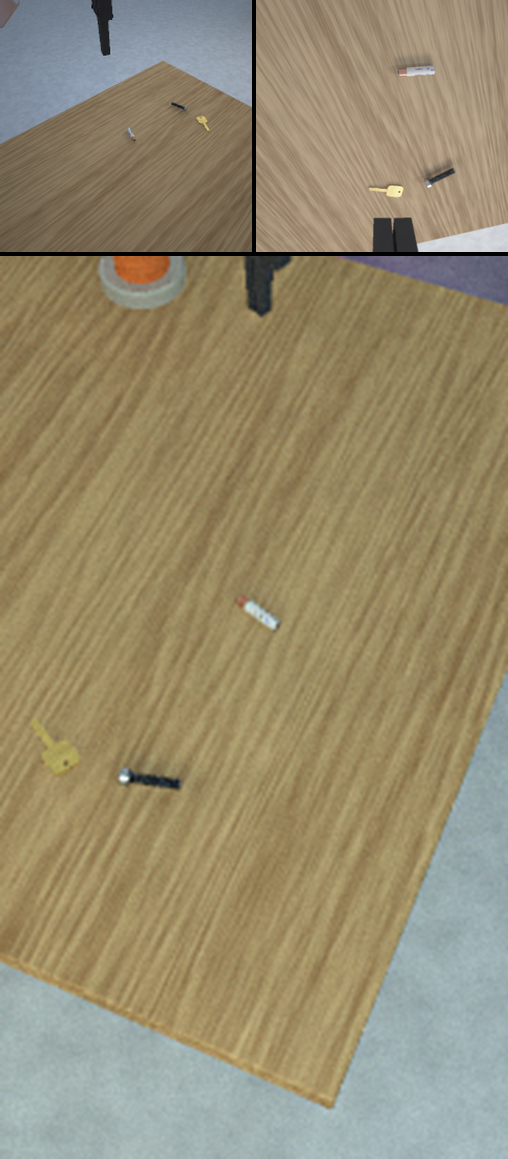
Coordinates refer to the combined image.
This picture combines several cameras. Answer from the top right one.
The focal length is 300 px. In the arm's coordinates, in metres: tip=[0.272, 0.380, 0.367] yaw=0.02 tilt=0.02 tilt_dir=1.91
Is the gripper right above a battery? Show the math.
Battery: pixel (416, 71)
Where the gripper would land: (375, 22)
Offset right in the picture: about 0.051 m
Offset up in the picture: about -0.054 m
Picture right, in the arm's axes = (cos(yaw), sin(yaw)) = (cos(0.02), sin(0.02)) = (1.000, 0.020)
Picture up, in the arm's axes = (-sin(yaw), cos(yaw)) = (-0.020, 1.000)
Move = offset right * picture right + offset up * picture up = 0.051 * (1.000, 0.020) + (-0.054) * (-0.020, 1.000) = (0.052, -0.053) m
Goal = tip + move = (0.272, 0.380) + (0.052, -0.053) = (0.324, 0.327) m
Length of the move = sqrt(0.052^2 + (-0.053)^2) = 0.074 m
Lined up (within 0.02 m)? 0.074 >= 0.02, so no
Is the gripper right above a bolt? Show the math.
Bolt: pixel (439, 177)
Where the gripper would land: (375, 22)
Offset right in the picture: about 0.105 m
Offset up in the picture: about -0.232 m
Picture right, in the arm's axes = (cos(yaw), sin(yaw)) = (cos(0.02), sin(0.02)) = (1.000, 0.020)
Picture up, in the arm's axes = (-sin(yaw), cos(yaw)) = (-0.020, 1.000)
Move = offset right * picture right + offset up * picture up = 0.105 * (1.000, 0.020) + (-0.232) * (-0.020, 1.000) = (0.110, -0.230) m
Goal = tip + move = (0.272, 0.380) + (0.110, -0.230) = (0.382, 0.150) m
Length of the move = sqrt(0.110^2 + (-0.230)^2) = 0.255 m
Lined up (within 0.02 m)? 0.255 >= 0.02, so no
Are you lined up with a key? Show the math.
Key: pixel (389, 190)
Where the gripper would land: (375, 22)
Offset right in the picture: about 0.029 m
Offset up in the picture: about -0.270 m
Picture right, in the arm's axes = (cos(yaw), sin(yaw)) = (cos(0.02), sin(0.02)) = (1.000, 0.020)
Picture up, in the arm's axes = (-sin(yaw), cos(yaw)) = (-0.020, 1.000)
Move = offset right * picture right + offset up * picture up = 0.029 * (1.000, 0.020) + (-0.270) * (-0.020, 1.000) = (0.034, -0.269) m
Goal = tip + move = (0.272, 0.380) + (0.034, -0.269) = (0.306, 0.111) m
Length of the move = sqrt(0.034^2 + (-0.269)^2) = 0.271 m
Lined up (within 0.02 m)? 0.271 >= 0.02, so no
